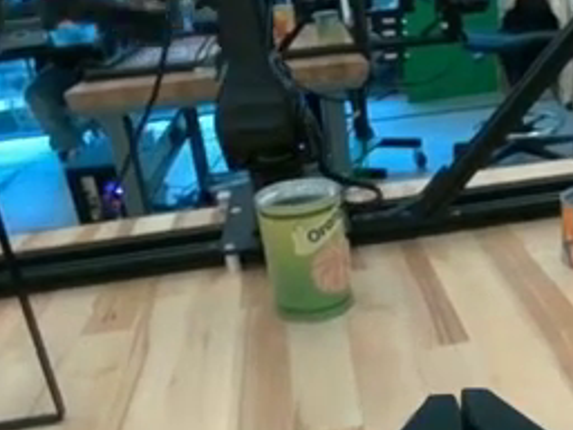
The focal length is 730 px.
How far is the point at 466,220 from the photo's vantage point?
722 millimetres

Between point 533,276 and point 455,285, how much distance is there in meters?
0.068

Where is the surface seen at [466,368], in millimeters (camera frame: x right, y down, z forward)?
(125, 106, 483)

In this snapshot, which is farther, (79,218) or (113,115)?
(79,218)

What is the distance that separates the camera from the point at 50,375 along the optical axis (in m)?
0.498

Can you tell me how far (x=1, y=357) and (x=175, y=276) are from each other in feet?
0.568

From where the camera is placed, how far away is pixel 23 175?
3960 millimetres

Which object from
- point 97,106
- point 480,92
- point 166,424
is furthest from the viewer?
point 480,92

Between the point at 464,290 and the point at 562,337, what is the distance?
11.1 centimetres

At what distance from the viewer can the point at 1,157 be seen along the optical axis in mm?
4000

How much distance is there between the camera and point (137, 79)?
2083mm

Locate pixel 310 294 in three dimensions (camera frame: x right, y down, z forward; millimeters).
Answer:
(20, 64, 582)

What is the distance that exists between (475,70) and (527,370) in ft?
13.374

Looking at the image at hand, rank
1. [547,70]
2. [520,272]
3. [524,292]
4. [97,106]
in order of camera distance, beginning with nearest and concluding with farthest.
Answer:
[524,292] < [520,272] < [547,70] < [97,106]

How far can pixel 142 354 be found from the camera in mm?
578

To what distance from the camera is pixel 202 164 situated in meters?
3.147

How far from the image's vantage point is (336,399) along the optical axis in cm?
47.4

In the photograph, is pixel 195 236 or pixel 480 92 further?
pixel 480 92

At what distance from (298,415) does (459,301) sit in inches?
7.35

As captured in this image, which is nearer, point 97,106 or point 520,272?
point 520,272

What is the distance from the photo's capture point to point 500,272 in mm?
619

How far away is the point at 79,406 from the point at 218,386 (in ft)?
0.318

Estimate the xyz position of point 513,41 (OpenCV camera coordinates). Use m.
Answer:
(0.973, -0.737, 3.080)
